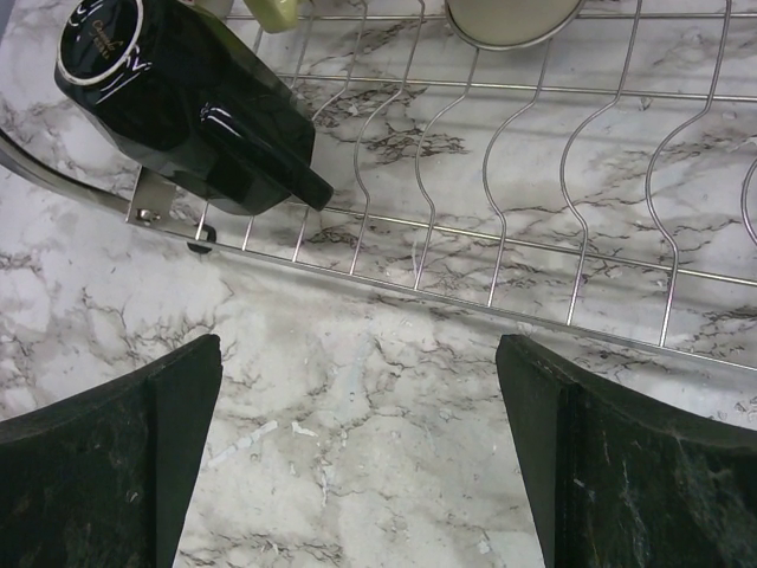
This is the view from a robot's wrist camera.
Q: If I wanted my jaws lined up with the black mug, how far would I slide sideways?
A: 0.070 meters to the left
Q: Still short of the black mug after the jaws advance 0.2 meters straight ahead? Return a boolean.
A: False
